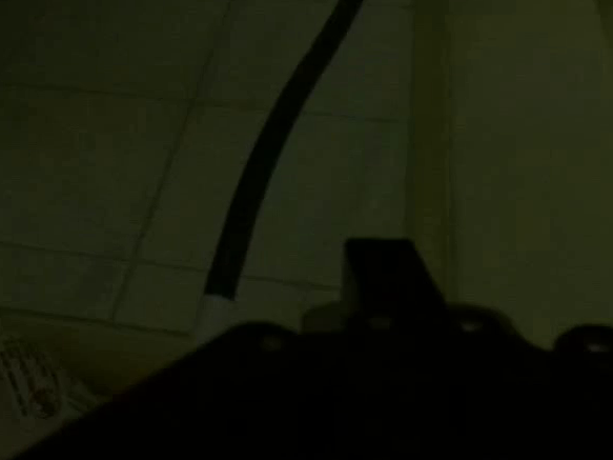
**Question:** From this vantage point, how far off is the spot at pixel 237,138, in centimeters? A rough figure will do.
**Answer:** From the viewpoint of this photo, the spot at pixel 237,138 is 37 centimeters away.

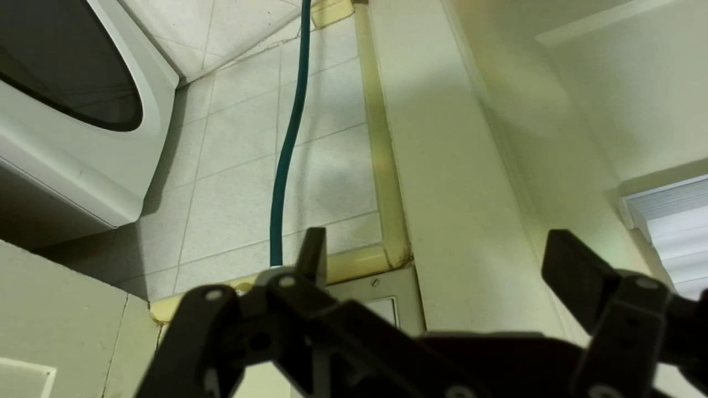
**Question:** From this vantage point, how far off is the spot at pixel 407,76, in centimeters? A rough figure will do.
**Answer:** From the viewpoint of this photo, the spot at pixel 407,76 is 44 centimeters away.

